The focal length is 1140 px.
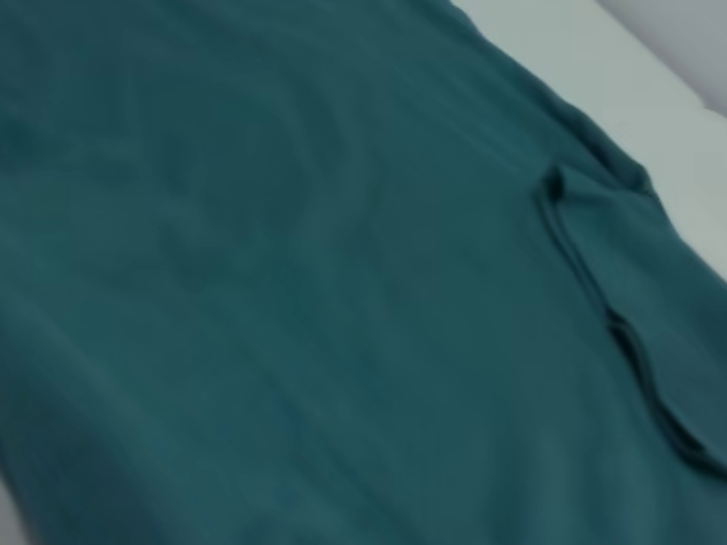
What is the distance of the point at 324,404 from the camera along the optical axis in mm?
327

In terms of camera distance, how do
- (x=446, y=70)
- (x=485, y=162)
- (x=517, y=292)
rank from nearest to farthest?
(x=517, y=292)
(x=485, y=162)
(x=446, y=70)

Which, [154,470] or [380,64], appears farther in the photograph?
[380,64]

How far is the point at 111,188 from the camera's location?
0.35 m

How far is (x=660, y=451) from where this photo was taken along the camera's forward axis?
43.3 cm

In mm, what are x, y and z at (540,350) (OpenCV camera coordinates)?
(65, 29, 434)

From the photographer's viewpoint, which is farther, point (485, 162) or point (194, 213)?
point (485, 162)

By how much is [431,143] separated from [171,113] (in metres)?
0.16

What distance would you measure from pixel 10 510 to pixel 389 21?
45.1cm

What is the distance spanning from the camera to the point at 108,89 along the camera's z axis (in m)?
0.40

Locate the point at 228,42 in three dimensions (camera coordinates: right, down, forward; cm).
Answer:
(-5.8, -10.0, 49.2)

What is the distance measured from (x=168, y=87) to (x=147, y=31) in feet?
0.13

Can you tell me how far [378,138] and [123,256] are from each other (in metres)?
0.20

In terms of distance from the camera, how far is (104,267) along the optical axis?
31.4 cm

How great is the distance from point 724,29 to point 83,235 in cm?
79.6

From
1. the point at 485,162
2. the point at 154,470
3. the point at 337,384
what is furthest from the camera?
the point at 485,162

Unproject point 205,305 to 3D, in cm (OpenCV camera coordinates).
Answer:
(-4.6, 1.0, 33.0)

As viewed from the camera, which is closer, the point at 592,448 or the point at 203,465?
the point at 203,465

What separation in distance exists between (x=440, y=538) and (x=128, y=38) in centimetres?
23.5

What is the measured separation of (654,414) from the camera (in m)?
0.45

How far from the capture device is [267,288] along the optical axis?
35.8 centimetres

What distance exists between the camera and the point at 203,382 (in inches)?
11.87

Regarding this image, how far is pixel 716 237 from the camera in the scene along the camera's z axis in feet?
2.28
